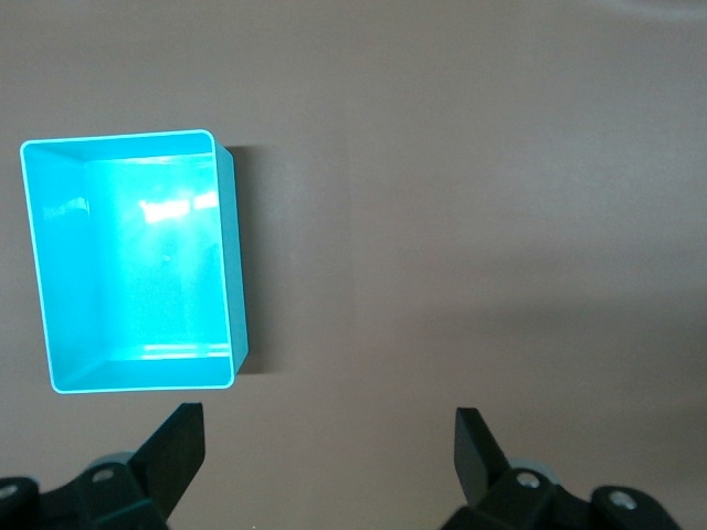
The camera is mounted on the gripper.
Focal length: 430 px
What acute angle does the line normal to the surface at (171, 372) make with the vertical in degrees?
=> About 84°.
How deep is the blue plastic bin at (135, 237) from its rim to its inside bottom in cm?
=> About 9.4 cm.
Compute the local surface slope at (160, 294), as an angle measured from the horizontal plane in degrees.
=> About 0°.
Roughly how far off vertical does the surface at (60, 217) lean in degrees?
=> About 5°.
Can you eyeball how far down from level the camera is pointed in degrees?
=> About 84°.
